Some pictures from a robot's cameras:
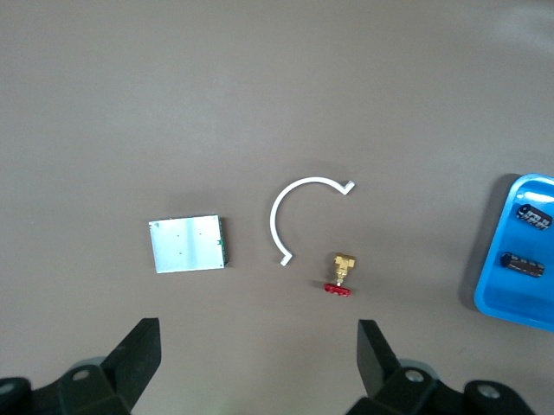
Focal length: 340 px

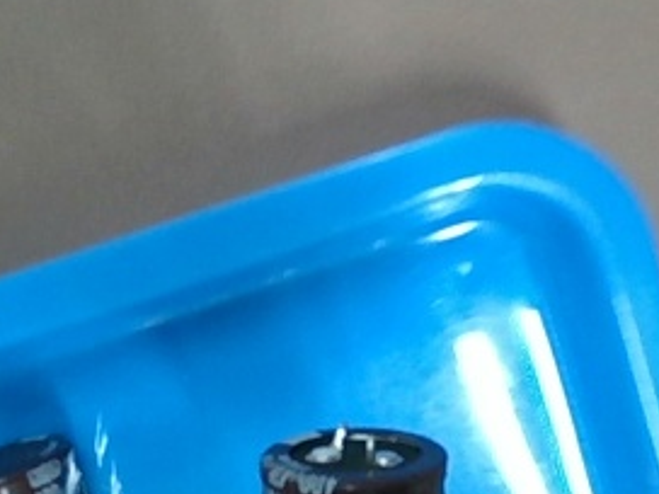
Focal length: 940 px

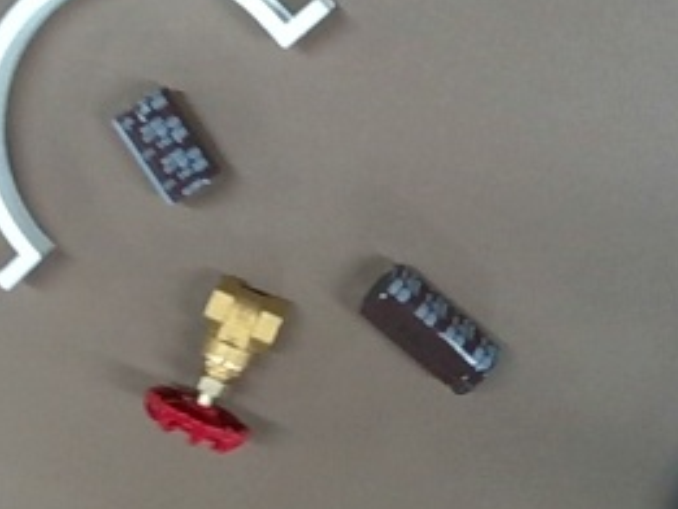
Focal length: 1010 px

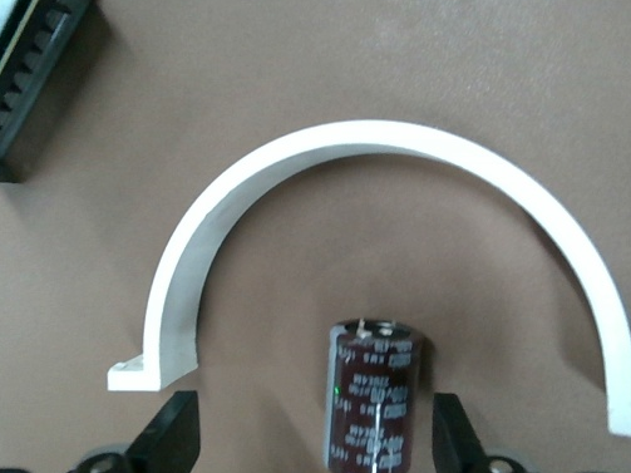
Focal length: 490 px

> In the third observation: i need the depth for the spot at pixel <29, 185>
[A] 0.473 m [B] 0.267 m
A
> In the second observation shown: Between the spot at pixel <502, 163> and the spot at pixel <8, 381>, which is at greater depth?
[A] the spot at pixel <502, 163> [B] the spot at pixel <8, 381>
B
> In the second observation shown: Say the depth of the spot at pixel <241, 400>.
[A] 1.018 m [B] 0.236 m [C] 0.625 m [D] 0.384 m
B
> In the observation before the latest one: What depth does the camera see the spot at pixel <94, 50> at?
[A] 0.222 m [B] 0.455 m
B
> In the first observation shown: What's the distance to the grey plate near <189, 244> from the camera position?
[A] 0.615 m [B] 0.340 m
A
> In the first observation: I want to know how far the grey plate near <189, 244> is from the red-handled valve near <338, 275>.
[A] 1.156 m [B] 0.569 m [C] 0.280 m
C
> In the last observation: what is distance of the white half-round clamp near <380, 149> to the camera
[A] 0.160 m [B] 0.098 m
A
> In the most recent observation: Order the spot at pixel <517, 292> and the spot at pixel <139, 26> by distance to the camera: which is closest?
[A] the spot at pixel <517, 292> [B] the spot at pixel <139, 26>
A
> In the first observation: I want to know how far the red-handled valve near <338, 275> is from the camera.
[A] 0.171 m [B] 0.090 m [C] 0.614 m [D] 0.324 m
C
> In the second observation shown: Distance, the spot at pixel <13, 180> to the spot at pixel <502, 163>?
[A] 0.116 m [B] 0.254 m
A
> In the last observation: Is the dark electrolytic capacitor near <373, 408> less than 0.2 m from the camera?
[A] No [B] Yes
B
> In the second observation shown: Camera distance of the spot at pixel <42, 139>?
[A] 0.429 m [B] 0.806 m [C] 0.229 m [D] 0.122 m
C
